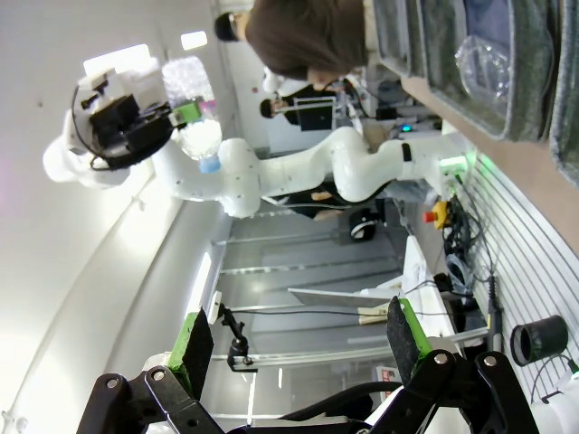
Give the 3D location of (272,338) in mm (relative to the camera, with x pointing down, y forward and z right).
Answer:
(1318, 3718, -164)

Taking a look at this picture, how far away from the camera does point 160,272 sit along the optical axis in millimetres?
2820

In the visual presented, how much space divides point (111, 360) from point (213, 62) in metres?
4.348

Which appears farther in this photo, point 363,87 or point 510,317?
point 363,87

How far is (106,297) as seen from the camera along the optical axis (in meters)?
2.074

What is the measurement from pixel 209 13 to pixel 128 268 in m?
4.261

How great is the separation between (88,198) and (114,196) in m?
0.299

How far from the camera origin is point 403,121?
2.602 meters

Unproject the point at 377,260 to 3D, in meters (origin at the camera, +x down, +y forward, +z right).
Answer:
(0.457, 4.185, 1.181)

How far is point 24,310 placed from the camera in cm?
135.9

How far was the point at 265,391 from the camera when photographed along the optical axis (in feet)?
9.948

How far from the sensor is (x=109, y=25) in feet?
6.978

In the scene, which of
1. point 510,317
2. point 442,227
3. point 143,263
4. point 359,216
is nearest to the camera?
point 510,317

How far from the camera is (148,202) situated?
272.9cm

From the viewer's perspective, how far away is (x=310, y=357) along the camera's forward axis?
3.216 m

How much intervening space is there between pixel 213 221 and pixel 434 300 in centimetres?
343.2

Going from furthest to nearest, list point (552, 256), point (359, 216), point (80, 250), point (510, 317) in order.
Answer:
point (359, 216)
point (80, 250)
point (510, 317)
point (552, 256)

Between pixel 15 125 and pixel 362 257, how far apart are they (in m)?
3.971

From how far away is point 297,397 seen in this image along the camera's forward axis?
9.732 feet

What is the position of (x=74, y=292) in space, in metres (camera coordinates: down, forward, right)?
(0.426, 1.785, -1.355)

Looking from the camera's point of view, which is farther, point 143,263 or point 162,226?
point 162,226

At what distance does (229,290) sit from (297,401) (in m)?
1.699

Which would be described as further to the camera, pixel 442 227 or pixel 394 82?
pixel 394 82
